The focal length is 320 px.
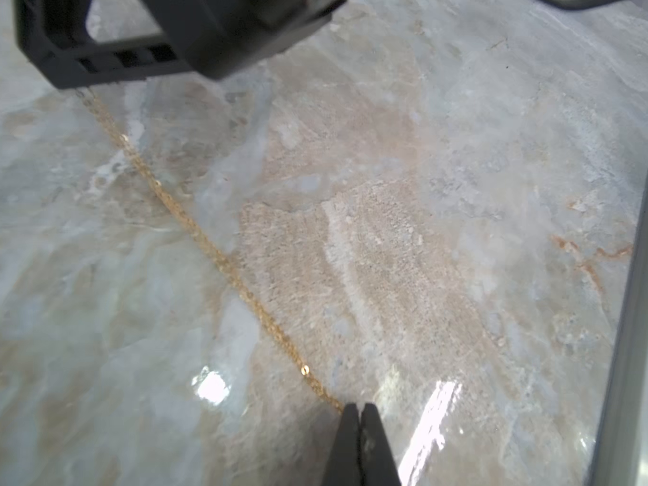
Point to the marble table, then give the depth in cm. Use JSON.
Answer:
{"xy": [454, 168], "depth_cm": 15.5}

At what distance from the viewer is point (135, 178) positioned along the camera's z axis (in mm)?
127

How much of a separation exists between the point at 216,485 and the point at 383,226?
9.6 cm

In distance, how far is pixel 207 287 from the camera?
0.113 m

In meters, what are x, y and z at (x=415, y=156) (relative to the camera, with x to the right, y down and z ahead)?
(0.046, -0.040, 0.154)

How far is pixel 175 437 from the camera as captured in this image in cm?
9.5

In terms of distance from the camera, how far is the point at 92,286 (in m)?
0.109

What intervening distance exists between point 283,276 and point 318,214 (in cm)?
2.8

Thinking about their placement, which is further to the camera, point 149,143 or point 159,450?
point 149,143

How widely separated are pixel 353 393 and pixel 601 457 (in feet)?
0.311

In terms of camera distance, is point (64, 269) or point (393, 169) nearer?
point (64, 269)

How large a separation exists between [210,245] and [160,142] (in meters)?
0.048

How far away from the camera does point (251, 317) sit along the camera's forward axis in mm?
111

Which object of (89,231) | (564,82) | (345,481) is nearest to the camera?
(345,481)

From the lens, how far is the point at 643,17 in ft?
0.937

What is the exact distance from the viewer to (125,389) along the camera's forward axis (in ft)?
0.324

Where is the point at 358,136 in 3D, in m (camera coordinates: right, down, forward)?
(0.018, -0.049, 0.153)

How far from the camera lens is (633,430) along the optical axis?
0.112 metres
